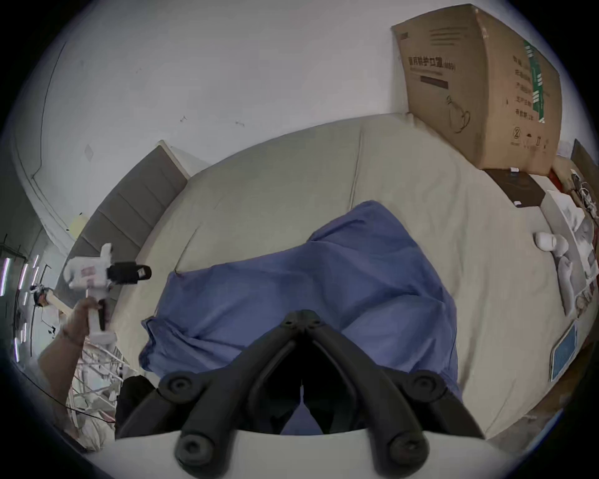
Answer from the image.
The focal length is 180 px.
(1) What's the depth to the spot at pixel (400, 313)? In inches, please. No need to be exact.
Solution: 8
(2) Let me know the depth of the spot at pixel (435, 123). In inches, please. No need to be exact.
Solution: 19
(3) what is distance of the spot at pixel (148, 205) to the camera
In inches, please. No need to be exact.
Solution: 31
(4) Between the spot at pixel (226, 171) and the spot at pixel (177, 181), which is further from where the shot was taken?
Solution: spot at pixel (177, 181)
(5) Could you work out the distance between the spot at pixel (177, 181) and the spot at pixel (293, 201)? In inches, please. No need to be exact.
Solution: 42
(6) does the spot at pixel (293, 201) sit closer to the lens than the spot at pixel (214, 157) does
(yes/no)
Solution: yes
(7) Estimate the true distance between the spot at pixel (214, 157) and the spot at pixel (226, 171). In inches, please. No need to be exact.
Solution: 14
